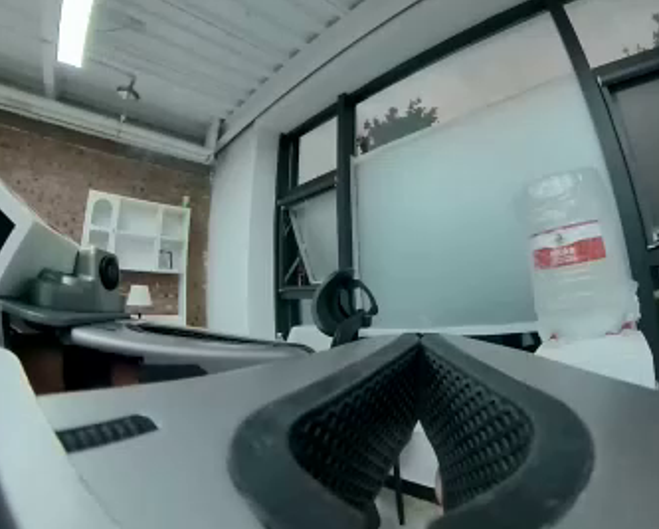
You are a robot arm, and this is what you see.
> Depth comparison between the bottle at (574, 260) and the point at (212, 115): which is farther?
I think the point at (212, 115).
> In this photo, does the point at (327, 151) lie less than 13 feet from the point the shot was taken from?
yes
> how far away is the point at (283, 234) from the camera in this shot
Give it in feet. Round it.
Somewhere near 9 feet.
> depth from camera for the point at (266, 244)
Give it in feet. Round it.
The depth is 9 feet.
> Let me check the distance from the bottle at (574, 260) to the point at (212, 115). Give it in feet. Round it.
12 feet or so.
